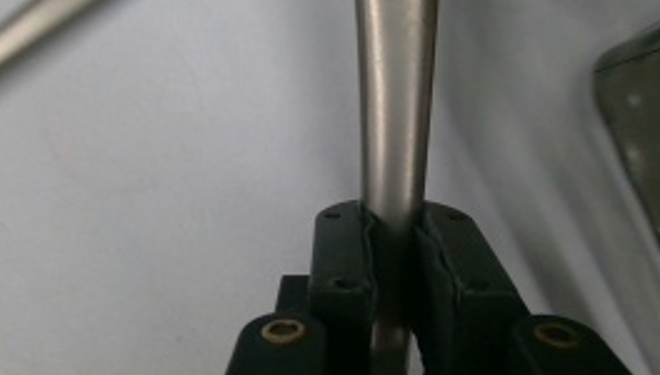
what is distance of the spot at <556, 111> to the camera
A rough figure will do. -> approx. 13 centimetres
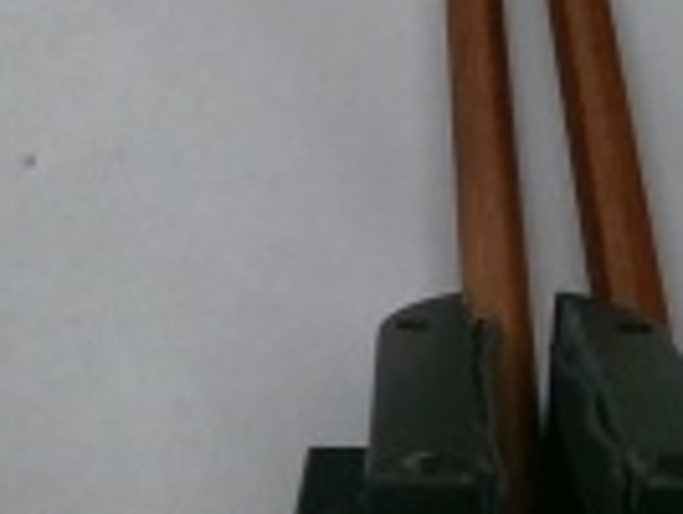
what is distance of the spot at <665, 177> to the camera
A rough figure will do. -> approx. 12 centimetres
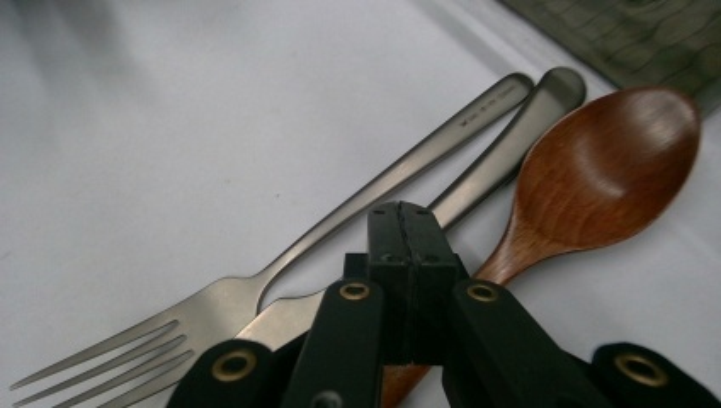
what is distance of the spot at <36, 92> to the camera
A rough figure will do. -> approx. 18 centimetres
